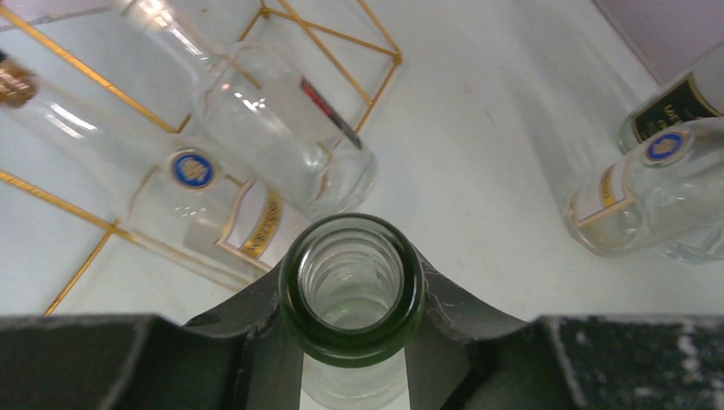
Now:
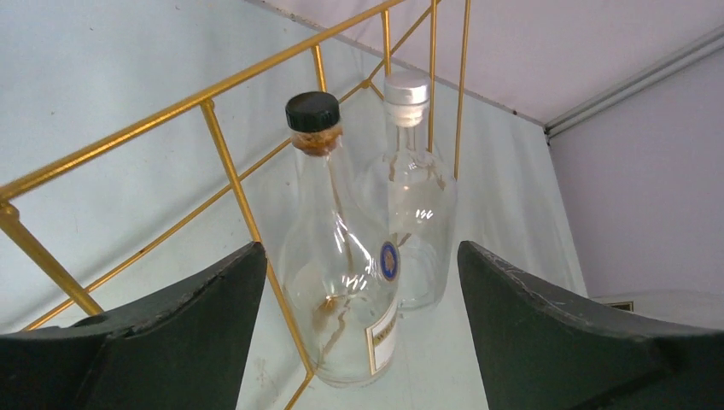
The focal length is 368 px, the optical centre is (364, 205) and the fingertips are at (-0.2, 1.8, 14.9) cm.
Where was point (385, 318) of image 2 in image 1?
[238, 223]
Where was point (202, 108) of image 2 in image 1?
out of view
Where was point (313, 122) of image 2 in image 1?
out of view
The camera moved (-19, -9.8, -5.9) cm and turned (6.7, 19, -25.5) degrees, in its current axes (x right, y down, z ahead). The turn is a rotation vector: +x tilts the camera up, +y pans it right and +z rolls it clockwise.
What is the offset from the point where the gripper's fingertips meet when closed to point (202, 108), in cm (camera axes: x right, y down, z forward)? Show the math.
Match in image 1: out of view, so can't triangulate
Depth by eye ≈ 17.0 cm
Right of the camera = (x - centre x) · depth / focal length = (202 - 364) · 17.0 / 368 = -7.5 cm
Down from the camera = (y - centre y) · depth / focal length = (108 - 205) · 17.0 / 368 = -4.5 cm
Offset = (right, down, depth) - fingertips = (-7.5, -4.5, 17.0) - (-0.2, 1.8, 14.9) = (-7.3, -6.3, 2.1) cm
If I closed now, would that point be between the fingertips? no
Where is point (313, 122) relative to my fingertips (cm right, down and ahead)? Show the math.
Match in image 1: out of view, so can't triangulate
Depth by eye ≈ 18.6 cm
Right of the camera = (x - centre x) · depth / focal length = (313 - 364) · 18.6 / 368 = -2.6 cm
Down from the camera = (y - centre y) · depth / focal length = (122 - 205) · 18.6 / 368 = -4.2 cm
Offset = (right, down, depth) - fingertips = (-2.6, -4.2, 18.6) - (-0.2, 1.8, 14.9) = (-2.4, -6.0, 3.7) cm
If I closed now, would that point be between the fingertips? no
